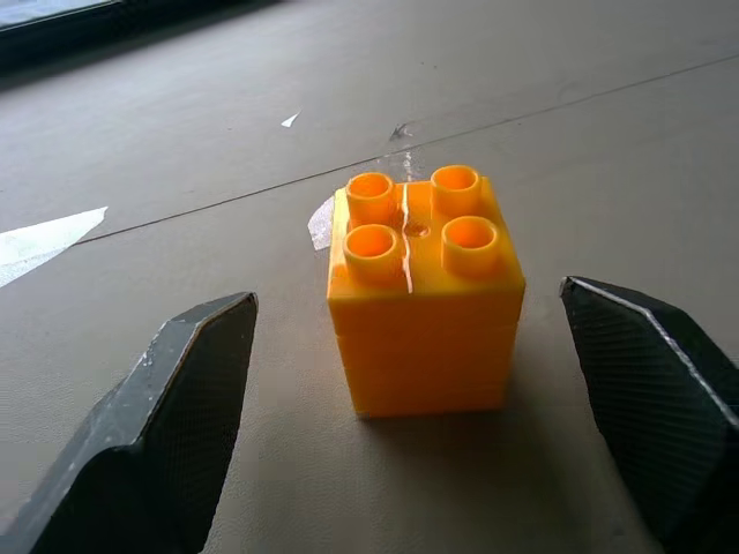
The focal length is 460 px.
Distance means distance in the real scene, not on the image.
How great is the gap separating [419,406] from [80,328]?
102 millimetres

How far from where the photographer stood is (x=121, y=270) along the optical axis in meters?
0.148

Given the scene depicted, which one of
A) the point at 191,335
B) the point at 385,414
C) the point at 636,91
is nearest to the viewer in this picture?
the point at 191,335

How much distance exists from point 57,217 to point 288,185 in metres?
0.090

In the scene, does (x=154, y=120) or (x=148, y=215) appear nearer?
(x=148, y=215)

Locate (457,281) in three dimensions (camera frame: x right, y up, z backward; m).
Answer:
(0.015, 0.000, -0.078)

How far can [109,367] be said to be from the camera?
12.0 centimetres

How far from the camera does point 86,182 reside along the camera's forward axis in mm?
189

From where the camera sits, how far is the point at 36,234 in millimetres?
166

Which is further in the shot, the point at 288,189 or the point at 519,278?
the point at 288,189

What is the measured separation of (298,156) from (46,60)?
232mm

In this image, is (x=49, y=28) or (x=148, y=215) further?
(x=49, y=28)

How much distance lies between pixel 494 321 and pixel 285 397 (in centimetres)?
5.1

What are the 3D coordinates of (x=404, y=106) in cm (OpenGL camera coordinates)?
(1.6, 7.7, -20.3)

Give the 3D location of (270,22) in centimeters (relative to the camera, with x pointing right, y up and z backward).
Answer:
(-6.6, 17.3, -30.3)

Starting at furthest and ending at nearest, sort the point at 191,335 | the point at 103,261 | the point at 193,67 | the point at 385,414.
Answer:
the point at 193,67
the point at 103,261
the point at 385,414
the point at 191,335

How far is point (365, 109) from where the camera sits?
8.08 inches

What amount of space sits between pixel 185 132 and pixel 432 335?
7.00 inches

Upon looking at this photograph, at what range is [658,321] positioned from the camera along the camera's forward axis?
0.226ft

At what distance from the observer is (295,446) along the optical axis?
0.097m

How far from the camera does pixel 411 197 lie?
0.311ft

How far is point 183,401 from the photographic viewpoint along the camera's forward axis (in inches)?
2.53

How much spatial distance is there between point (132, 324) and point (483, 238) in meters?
0.103
